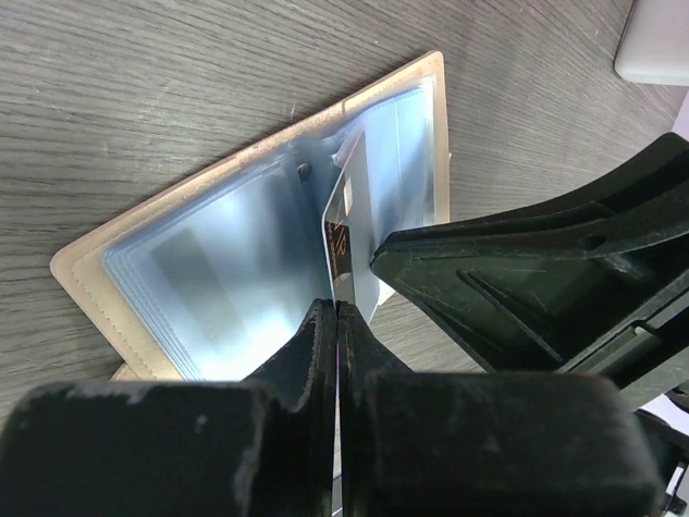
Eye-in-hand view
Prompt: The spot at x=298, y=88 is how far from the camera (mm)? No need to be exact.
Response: Roughly 142 mm

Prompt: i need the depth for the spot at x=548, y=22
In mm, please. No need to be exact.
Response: Roughly 239 mm

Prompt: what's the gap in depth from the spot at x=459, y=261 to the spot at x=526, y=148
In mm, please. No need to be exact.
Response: Roughly 115 mm

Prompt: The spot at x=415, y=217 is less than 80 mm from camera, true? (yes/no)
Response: No

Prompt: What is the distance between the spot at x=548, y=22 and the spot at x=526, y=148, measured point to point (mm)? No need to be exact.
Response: Roughly 72 mm

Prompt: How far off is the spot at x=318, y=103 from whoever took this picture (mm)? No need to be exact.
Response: Roughly 149 mm

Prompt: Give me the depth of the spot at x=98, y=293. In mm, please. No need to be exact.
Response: Roughly 114 mm

